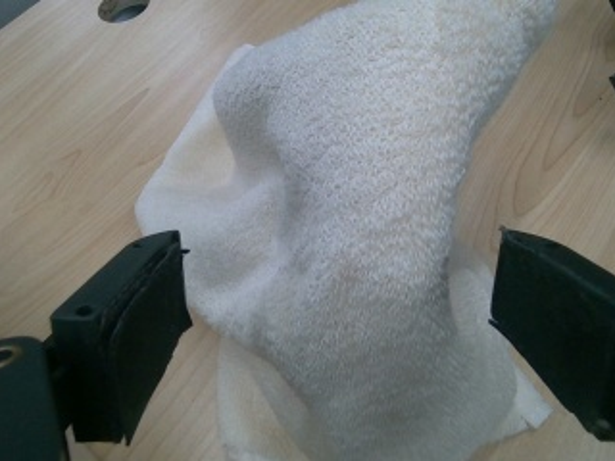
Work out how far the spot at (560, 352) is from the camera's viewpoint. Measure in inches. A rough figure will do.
3

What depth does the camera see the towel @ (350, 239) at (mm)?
99

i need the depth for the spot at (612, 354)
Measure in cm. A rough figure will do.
7

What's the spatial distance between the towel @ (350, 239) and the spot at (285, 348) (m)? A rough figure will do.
0.04

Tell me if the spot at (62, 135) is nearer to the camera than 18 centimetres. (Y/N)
N

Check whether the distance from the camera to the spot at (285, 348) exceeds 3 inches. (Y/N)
Y

